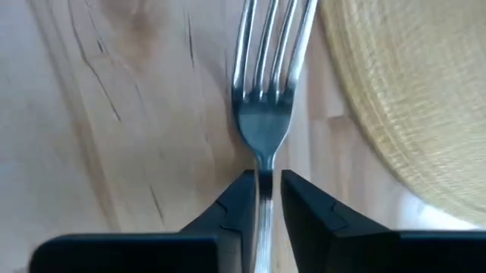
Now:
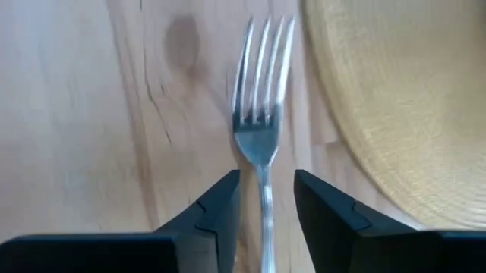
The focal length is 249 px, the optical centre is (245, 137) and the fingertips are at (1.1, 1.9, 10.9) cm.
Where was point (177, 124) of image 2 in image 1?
[126, 95]
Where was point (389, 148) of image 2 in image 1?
[413, 124]
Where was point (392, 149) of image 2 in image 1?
[418, 125]
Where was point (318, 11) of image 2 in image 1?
out of view
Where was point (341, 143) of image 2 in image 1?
[349, 118]
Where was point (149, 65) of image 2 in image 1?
[75, 10]
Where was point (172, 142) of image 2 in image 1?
[121, 117]
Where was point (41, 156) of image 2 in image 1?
out of view
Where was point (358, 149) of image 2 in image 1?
[371, 126]
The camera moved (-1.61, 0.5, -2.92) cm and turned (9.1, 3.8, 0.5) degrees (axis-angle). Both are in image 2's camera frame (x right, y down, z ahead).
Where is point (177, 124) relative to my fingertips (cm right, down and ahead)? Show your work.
In image 1: (126, 95)
Lens distortion: small
With the camera's turn undone = (126, 95) rotated by (-9.1, -3.8, -0.5) degrees = (107, 135)
Shift in x = 107 - 177 = -70 px
Pixels from centre = 107 - 245 = -138 px
Depth = (focal length * move right - pixels from centre * move ahead) / shift = (249 * (-1.61) - (-138) * (-2.92)) / (-70) = (-400.89 - 402.96) / (-70) = -803.85 / (-70) = 11.5 cm
Right of the camera = (x - centre x) * depth / focal length = (177 - 245) * 11.5 / 249 = -3.1 cm
Down from the camera = (y - centre y) * depth / focal length = (124 - 137) * 11.5 / 249 = -0.6 cm
From the fingertips = (right, down, depth) - fingertips = (-3.1, -0.6, 11.5) - (1.1, 1.9, 10.9) = (-4.2, -2.5, 0.6) cm
If I closed now, would that point be between the fingertips? no
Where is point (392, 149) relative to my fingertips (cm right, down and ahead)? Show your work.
In image 1: (418, 125)
Lens distortion: small
With the camera's turn undone = (418, 125) rotated by (-9.1, -3.8, -0.5) degrees = (395, 163)
Shift in y = 163 - 149 = 14 px
Pixels from centre = 163 - 137 = 26 px
Depth = (focal length * move down - pixels from centre * move ahead) / shift = (249 * 0.5 - 26 * (-2.92)) / 14 = (124.5 - (-75.92)) / 14 = 200.42 / 14 = 14.3 cm
Right of the camera: about 8.6 cm
Down from the camera: about 0.7 cm
From the fingertips = (right, down, depth) - fingertips = (8.6, 0.7, 14.3) - (1.1, 1.9, 10.9) = (7.5, -1.2, 3.4) cm
If I closed now, would that point be between the fingertips? no
